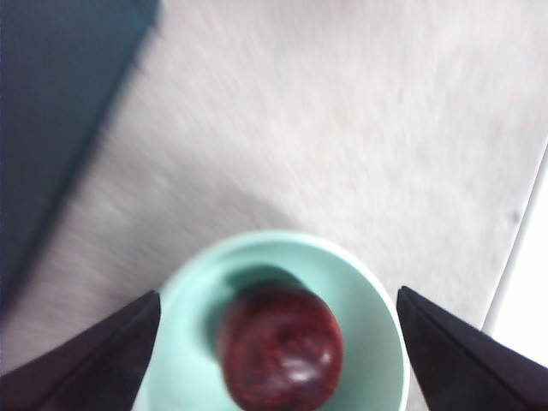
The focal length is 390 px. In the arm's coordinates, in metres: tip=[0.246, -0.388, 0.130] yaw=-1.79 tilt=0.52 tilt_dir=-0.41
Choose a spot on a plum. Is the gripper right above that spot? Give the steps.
Plum: pixel (278, 347)
Where the gripper would land: (267, 287)
Gap right in the picture ≈ 0.003 m
Gap up in the picture ≈ -0.024 m
Picture right, in the arm's axes = (cos(yaw), sin(yaw)) = (cos(-1.79), sin(-1.79)) = (-0.217, -0.976)
Picture up, in the arm's axes = (-sin(yaw), cos(yaw)) = (0.976, -0.217)
Move = gap right × picture right + gap up × picture up = 0.003 × (-0.217, -0.976) + (-0.024) × (0.976, -0.217) = (-0.024, 0.002) m
Target = tip + move = (0.246, -0.388) + (-0.024, 0.002) = (0.222, -0.386) m
Length of the move = √((-0.024)² + 0.002²) = 0.024 m
Lined up (within 0.02 m)? 0.024 ≥ 0.02, so no
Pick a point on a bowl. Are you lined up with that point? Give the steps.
Bowl: pixel (368, 300)
Where the gripper would land: (267, 287)
Gap right in the picture ≈ 0.048 m
Gap up in the picture ≈ -0.006 m
Picture right, in the arm's axes = (cos(yaw), sin(yaw)) = (cos(-1.79), sin(-1.79)) = (-0.217, -0.976)
Picture up, in the arm's axes = (-sin(yaw), cos(yaw)) = (0.976, -0.217)
Move = gap right × picture right + gap up × picture up = 0.048 × (-0.217, -0.976) + (-0.006) × (0.976, -0.217) = (-0.016, -0.046) m
Target = tip + move = (0.246, -0.388) + (-0.016, -0.046) = (0.230, -0.434) m
Length of the move = √((-0.016)² + (-0.046)²) = 0.049 m
Lined up (within 0.02 m)? 0.049 ≥ 0.02, so no
